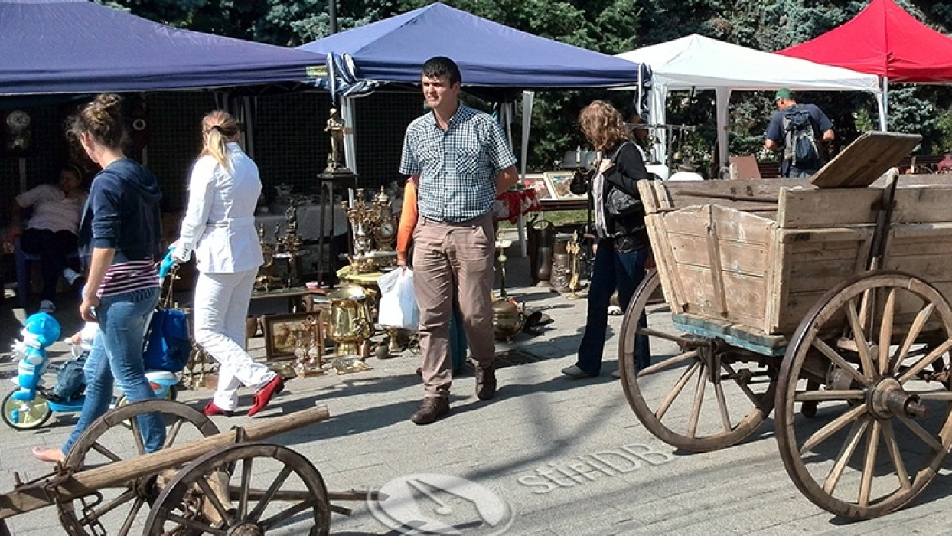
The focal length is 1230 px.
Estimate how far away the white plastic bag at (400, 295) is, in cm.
727.7
